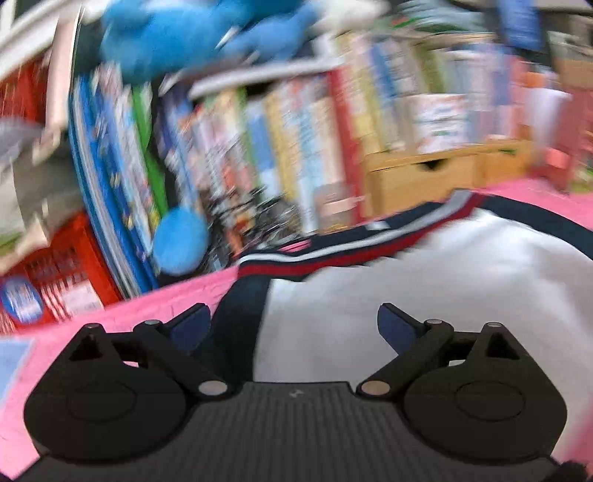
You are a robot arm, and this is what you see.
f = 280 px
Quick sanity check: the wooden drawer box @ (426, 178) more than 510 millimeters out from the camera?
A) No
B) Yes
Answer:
A
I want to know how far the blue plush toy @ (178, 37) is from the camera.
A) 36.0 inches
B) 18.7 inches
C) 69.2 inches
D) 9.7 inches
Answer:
D
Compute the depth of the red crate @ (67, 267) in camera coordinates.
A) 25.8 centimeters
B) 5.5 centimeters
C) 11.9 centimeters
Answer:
A
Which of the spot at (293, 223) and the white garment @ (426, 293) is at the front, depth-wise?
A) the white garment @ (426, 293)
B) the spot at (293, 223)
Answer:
A
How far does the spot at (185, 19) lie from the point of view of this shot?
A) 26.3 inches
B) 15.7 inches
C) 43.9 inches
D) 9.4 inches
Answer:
D
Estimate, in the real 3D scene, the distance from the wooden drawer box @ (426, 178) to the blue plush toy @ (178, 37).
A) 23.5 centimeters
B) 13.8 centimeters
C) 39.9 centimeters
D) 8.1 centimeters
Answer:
C
